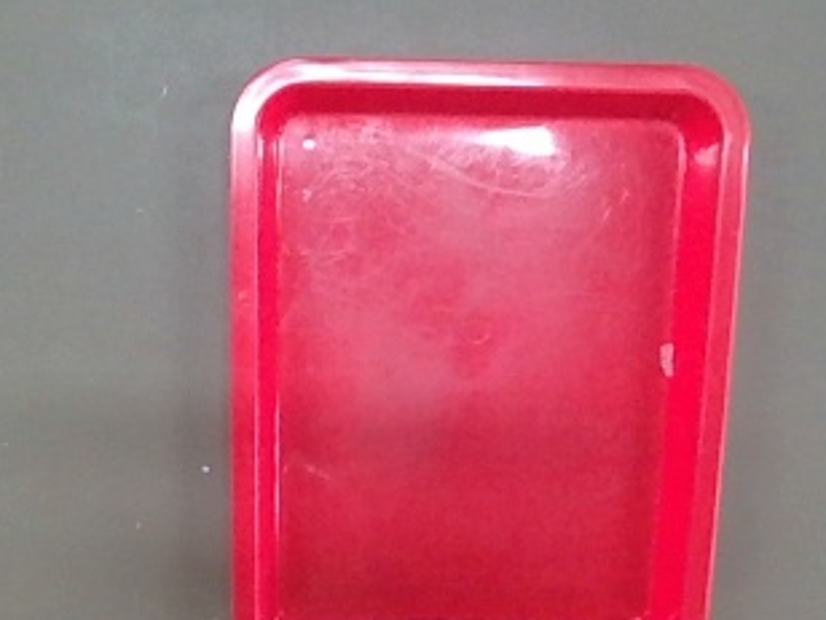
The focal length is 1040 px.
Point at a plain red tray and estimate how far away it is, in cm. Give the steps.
Position in the image: (486, 253)
Endpoints: (234, 370), (728, 370)
Size in pixels = 728 − 234 = 494 px
True size ≈ 26.3 cm
Depth = focal length × true size ÷ size in pixels = 1040 × 26.3 ÷ 494 = 55.4 cm
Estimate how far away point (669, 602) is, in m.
0.588
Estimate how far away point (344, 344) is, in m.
0.571
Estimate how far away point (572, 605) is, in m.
0.603
